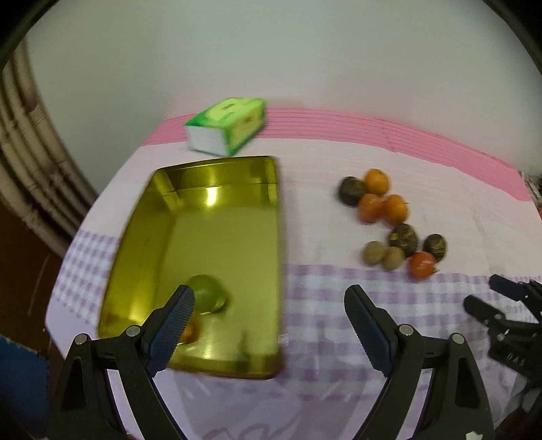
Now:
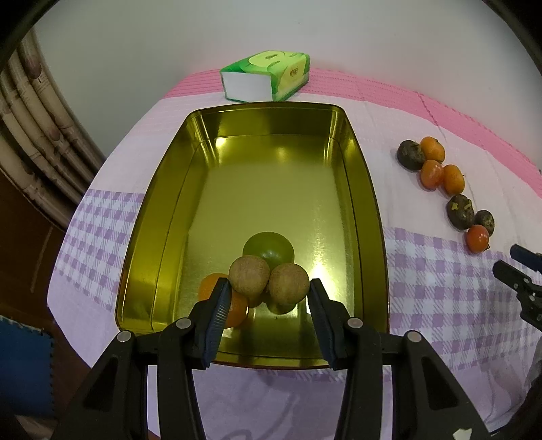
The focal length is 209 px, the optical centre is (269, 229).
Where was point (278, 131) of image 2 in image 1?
[228, 182]
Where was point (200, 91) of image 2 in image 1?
[173, 139]
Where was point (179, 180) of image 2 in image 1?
[147, 229]
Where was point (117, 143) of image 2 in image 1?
[106, 179]
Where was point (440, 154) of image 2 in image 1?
[383, 186]
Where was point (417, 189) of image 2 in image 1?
[355, 224]
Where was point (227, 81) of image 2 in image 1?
[190, 133]
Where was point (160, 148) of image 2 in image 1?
[136, 197]
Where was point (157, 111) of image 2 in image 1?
[136, 159]
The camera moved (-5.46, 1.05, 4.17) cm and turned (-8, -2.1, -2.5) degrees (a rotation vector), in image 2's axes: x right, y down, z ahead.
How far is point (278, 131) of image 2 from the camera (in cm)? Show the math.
In image 1: (228, 182)
Lens distortion: too large to triangulate
Estimated depth: about 22.9 cm
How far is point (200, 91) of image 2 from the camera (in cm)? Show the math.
In image 1: (173, 139)
Lens distortion: too large to triangulate
Estimated depth: about 33.4 cm
